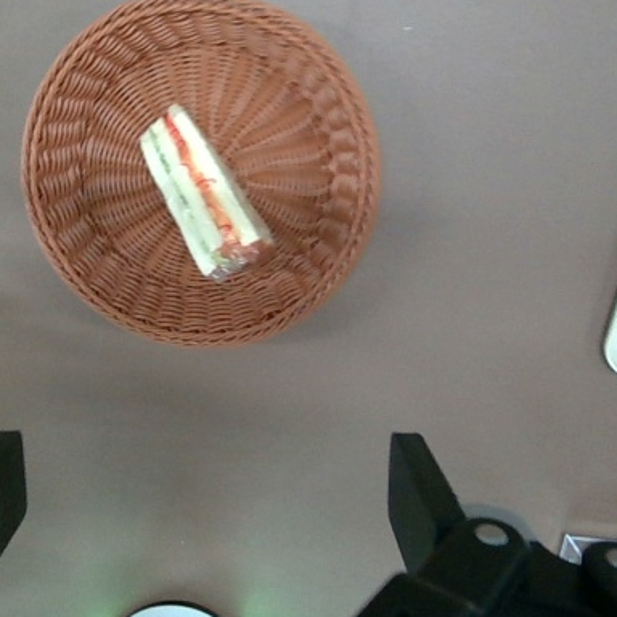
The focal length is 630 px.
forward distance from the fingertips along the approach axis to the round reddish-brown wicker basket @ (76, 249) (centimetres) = 38.8
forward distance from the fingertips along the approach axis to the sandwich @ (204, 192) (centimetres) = 32.1
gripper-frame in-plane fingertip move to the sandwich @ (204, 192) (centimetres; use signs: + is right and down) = [-2.7, -3.8]
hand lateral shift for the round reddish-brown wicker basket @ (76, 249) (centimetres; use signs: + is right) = -14.6
